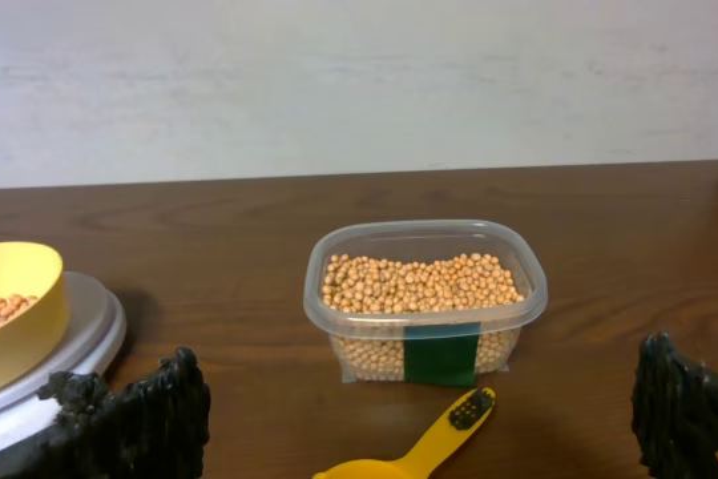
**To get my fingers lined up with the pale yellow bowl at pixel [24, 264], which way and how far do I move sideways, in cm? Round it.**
left: 28

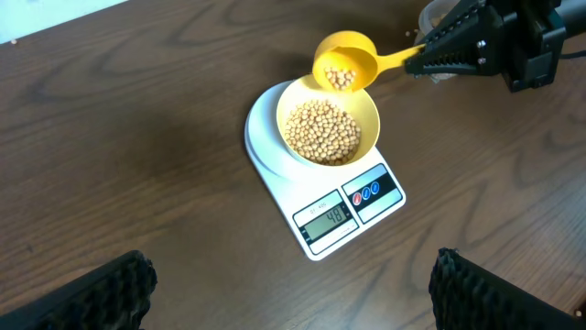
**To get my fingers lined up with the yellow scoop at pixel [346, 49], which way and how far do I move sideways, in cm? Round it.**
right: 5

